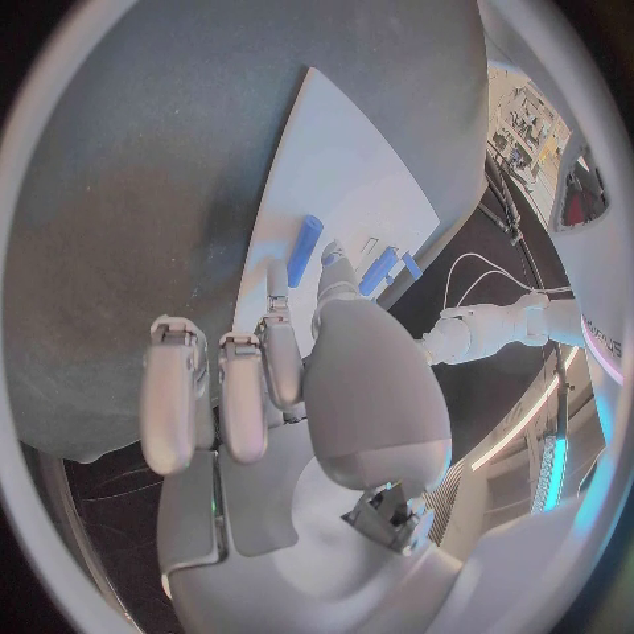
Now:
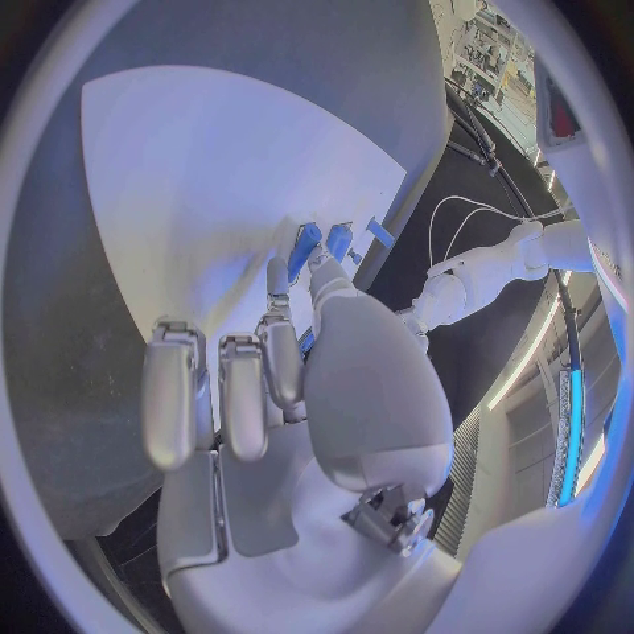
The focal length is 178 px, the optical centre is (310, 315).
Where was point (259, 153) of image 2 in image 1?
[369, 179]
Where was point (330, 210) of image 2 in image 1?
[386, 233]
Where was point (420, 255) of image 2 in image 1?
[437, 297]
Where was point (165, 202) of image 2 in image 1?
[317, 179]
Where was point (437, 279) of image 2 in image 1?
[448, 321]
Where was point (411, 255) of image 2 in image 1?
[427, 296]
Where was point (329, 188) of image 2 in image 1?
[391, 217]
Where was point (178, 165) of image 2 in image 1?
[334, 162]
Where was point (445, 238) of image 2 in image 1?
[461, 289]
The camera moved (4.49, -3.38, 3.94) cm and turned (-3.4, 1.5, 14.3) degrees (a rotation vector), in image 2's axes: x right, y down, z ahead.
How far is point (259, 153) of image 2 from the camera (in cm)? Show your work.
Same point in image 1: (369, 179)
Lens distortion: too large to triangulate
Depth ≈ 7.4 cm
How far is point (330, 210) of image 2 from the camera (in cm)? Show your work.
Same point in image 1: (386, 233)
Lens distortion: too large to triangulate
Depth ≈ 15.4 cm
